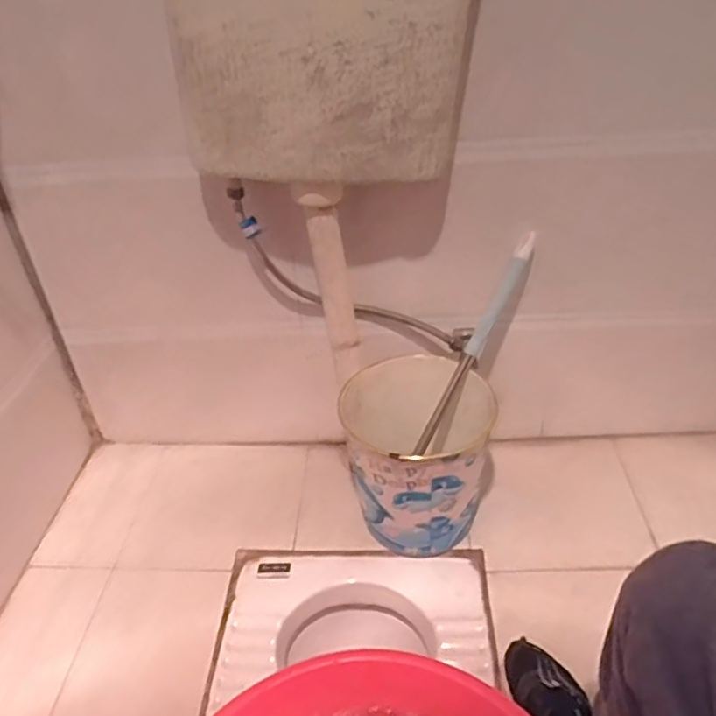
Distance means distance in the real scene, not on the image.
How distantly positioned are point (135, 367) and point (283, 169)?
0.578 meters

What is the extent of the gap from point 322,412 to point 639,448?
0.649 metres

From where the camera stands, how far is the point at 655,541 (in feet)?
3.565

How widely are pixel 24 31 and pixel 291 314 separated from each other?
585 millimetres

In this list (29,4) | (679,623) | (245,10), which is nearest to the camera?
(679,623)

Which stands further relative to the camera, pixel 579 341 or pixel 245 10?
pixel 579 341

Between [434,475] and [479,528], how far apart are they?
0.806 ft

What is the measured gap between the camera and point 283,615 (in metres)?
1.003

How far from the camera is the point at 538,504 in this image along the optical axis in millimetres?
1134

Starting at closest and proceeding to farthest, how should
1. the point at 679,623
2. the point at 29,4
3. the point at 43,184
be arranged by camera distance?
1. the point at 679,623
2. the point at 29,4
3. the point at 43,184

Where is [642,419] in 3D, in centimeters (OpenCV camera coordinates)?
(60.2, 13.1, 129.7)

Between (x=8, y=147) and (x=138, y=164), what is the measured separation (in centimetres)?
20.2

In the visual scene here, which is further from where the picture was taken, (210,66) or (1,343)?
(1,343)

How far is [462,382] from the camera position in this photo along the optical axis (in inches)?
43.20

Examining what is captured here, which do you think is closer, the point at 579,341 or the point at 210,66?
the point at 210,66

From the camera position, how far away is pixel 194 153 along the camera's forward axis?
0.875m

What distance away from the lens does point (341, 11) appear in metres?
0.720

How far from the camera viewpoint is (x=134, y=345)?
1.194 metres

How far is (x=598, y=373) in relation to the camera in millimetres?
1233

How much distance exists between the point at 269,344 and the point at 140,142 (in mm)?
424

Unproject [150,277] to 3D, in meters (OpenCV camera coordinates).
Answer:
(-0.378, -0.147, 1.111)

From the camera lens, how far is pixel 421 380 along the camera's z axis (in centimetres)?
109.0

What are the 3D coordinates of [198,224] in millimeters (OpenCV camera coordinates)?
(-273, -228, 1044)
